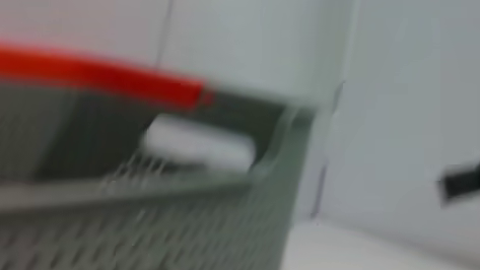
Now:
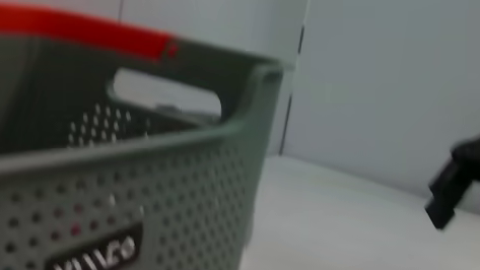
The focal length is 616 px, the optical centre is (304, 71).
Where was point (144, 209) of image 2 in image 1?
[169, 257]
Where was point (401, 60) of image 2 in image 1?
[440, 112]
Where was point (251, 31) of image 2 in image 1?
[287, 84]
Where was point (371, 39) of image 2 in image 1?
[409, 91]
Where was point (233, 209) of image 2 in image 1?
[263, 261]
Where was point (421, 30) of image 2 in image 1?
[460, 82]
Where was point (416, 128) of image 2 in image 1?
hidden
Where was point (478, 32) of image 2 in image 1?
out of view
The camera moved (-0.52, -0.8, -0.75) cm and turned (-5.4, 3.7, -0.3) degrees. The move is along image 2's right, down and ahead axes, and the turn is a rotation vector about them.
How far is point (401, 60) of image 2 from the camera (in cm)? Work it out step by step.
Same point in image 1: (440, 112)
Lens distortion: small
Without the rotation = (440, 112) rotated by (5.4, -3.7, 0.3) degrees = (399, 54)
Parallax in y = 54 - 60 = -6 px, too small to triangulate
Estimated depth ~ 90.2 cm
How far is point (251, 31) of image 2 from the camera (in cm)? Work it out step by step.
Same point in image 1: (287, 84)
Lens distortion: small
Without the rotation = (287, 84) rotated by (5.4, -3.7, 0.3) degrees = (247, 26)
Parallax in y = 26 - 31 = -5 px, too small to triangulate
Estimated depth ~ 82.5 cm
